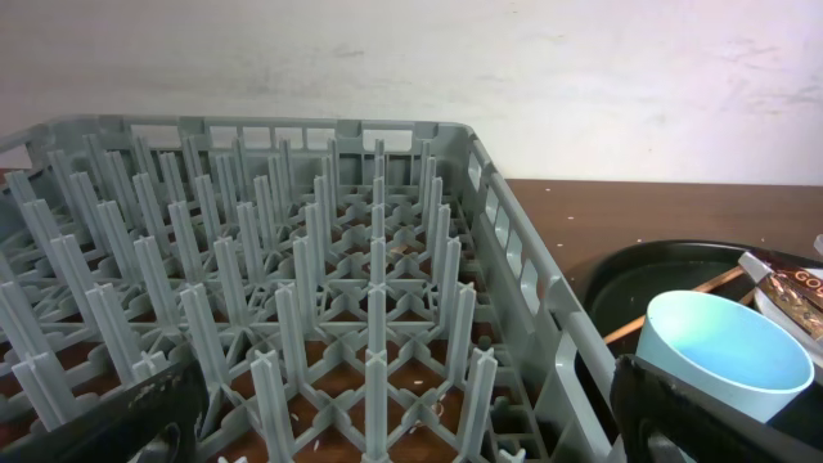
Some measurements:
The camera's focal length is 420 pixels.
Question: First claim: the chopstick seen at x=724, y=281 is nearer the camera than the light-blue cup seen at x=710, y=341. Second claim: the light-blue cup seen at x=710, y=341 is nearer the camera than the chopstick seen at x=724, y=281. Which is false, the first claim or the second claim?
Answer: the first claim

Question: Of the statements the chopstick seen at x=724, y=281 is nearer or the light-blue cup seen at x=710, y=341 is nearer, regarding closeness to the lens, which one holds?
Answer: the light-blue cup is nearer

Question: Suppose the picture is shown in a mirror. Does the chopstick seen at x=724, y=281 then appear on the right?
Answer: no

